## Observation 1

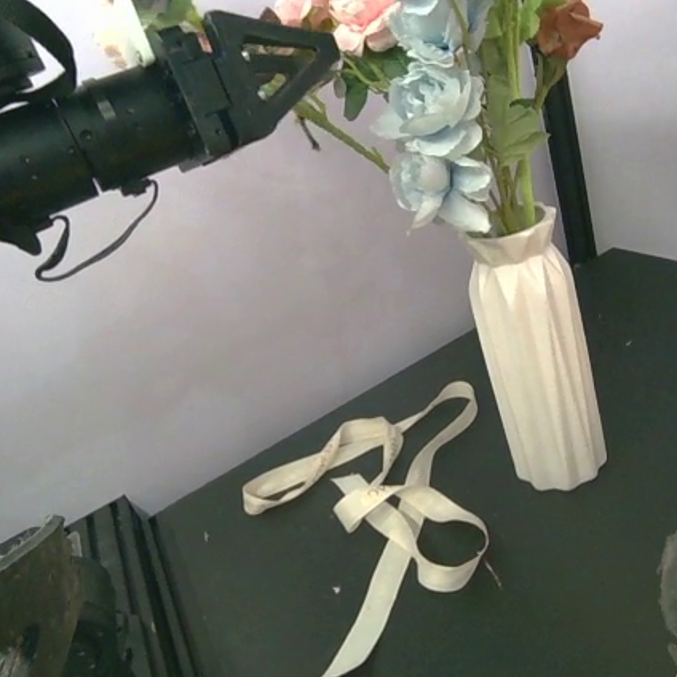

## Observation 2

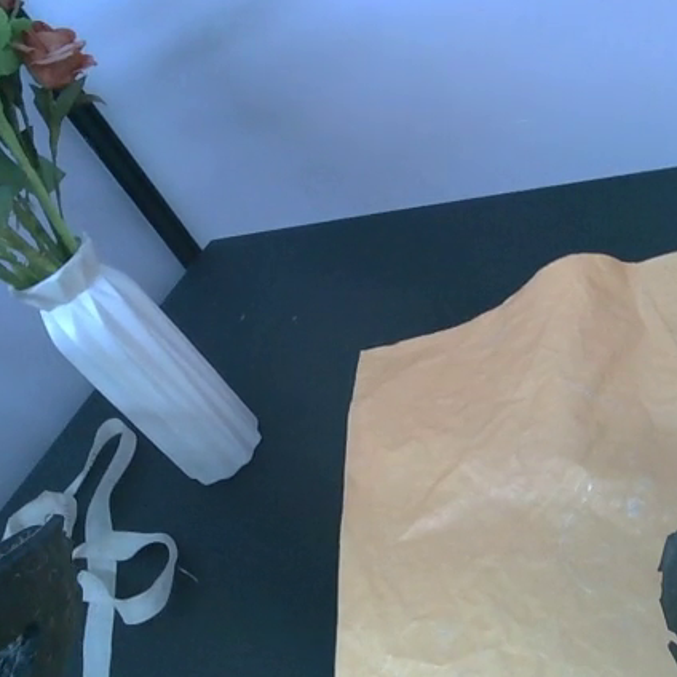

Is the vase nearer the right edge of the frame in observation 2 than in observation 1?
no
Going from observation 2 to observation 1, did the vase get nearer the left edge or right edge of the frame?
right edge
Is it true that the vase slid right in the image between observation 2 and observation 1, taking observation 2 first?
yes
